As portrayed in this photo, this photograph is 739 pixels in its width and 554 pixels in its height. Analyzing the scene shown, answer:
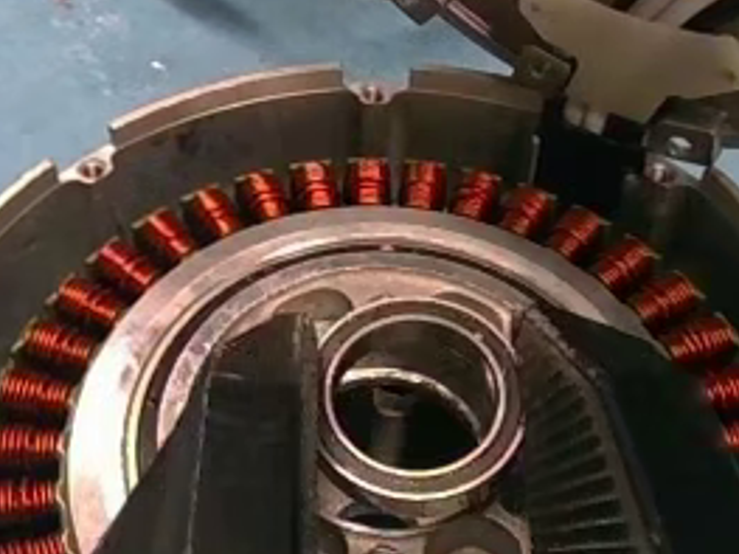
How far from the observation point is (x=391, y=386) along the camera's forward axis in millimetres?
110

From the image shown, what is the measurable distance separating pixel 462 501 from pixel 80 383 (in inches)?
1.56

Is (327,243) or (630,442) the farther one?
(327,243)

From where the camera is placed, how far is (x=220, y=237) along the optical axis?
0.12m

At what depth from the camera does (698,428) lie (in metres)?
0.08

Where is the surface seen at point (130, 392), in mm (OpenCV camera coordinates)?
(-24, 11, 109)

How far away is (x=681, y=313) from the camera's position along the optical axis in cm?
12.4

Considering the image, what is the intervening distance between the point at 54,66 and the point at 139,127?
0.08 meters

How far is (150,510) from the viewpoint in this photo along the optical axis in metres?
0.07

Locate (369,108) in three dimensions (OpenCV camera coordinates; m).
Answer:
(0.000, -0.020, 0.134)

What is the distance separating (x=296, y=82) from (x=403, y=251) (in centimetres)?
2.9

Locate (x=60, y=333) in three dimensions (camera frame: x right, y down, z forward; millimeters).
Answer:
(-32, 6, 114)

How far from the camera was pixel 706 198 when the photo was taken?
13.0 centimetres

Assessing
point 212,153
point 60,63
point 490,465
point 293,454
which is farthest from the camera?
point 60,63

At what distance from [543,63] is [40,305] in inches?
2.50

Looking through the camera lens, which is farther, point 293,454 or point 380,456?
point 380,456

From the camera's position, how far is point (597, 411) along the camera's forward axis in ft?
0.27

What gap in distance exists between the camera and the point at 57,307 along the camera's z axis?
0.380 feet

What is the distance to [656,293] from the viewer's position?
0.12 metres

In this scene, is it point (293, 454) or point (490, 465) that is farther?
point (490, 465)

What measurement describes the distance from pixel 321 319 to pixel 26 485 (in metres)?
0.03

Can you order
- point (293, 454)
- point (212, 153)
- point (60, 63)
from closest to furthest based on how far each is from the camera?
point (293, 454)
point (212, 153)
point (60, 63)

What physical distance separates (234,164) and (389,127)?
0.02 meters
